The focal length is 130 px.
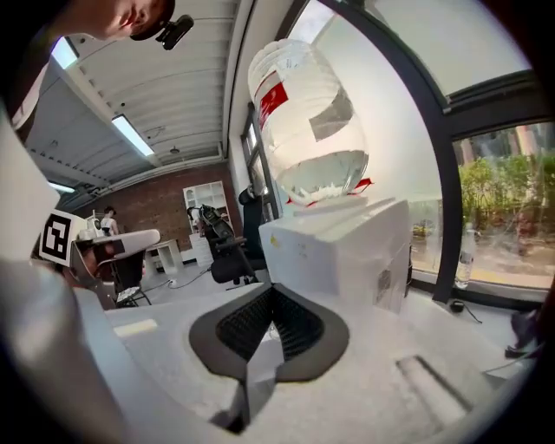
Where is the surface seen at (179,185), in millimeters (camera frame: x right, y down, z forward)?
(-2654, -986, 3095)

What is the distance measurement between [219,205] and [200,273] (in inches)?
68.21

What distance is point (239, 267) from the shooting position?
101.0 cm

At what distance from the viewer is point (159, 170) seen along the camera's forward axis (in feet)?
8.497

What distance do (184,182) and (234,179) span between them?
1.573 metres

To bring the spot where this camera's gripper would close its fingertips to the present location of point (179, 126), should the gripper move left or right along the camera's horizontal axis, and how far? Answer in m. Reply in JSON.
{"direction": "left", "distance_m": 1.899}

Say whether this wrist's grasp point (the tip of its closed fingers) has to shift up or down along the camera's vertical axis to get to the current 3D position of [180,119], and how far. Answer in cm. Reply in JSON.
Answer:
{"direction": "up", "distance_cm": 193.5}

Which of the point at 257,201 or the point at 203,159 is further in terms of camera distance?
the point at 203,159

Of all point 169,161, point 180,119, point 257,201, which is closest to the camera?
point 257,201

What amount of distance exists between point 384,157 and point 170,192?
4301 mm

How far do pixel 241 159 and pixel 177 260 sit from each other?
9.596ft

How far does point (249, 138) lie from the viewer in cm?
242.5

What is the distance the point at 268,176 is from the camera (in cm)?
176.1

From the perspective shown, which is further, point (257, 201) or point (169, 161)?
point (169, 161)

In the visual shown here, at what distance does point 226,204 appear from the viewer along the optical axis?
3.436 m

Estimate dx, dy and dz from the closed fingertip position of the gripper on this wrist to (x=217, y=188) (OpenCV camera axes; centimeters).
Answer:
(-153.5, -89.9, 313.0)

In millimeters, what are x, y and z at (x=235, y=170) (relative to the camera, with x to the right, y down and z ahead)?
(-832, -1042, 2550)

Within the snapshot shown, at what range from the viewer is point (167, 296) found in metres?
1.514

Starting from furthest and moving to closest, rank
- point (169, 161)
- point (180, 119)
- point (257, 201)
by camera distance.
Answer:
point (169, 161)
point (180, 119)
point (257, 201)

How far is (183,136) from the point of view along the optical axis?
88.49 inches

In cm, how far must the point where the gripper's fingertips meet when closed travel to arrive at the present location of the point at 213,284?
213.7

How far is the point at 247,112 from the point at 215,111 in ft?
2.203

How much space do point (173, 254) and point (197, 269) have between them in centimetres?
79.5

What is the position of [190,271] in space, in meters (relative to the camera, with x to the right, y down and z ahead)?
(-1.872, 1.127, 2.472)

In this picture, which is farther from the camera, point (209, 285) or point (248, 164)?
point (248, 164)

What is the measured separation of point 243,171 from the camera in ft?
8.416

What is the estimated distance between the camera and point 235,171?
256.3 cm
